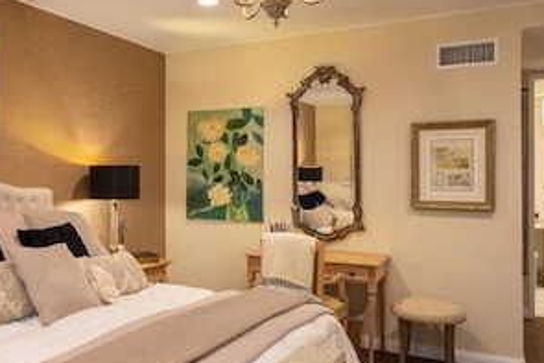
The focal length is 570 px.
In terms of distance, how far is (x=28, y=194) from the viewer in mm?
3480

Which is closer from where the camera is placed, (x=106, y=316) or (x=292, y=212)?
(x=106, y=316)

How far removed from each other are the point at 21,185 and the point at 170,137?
76.0 inches

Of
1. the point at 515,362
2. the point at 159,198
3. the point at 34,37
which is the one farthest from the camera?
the point at 159,198

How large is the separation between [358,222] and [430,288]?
0.69m

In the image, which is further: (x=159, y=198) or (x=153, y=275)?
(x=159, y=198)

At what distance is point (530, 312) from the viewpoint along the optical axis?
6.10 m

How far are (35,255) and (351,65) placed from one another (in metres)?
3.02

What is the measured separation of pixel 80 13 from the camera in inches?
154

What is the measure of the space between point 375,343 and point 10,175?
3.02 meters

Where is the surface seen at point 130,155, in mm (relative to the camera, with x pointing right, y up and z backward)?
(-1214, 220, -4750)

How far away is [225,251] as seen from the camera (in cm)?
512

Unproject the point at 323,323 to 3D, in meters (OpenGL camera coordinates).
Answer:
(0.22, -0.65, -2.73)

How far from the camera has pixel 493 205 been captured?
4.38m

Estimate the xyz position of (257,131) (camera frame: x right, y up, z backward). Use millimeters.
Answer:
(-154, 429, -5021)

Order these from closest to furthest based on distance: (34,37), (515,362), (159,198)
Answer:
(34,37)
(515,362)
(159,198)

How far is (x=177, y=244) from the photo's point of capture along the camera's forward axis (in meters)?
5.24

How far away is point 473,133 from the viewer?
442 cm

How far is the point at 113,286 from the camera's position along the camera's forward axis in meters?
2.91

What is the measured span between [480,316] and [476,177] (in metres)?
0.98

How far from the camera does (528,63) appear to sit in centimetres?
569

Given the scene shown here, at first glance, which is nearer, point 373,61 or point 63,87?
point 63,87

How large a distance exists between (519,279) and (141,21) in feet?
10.6
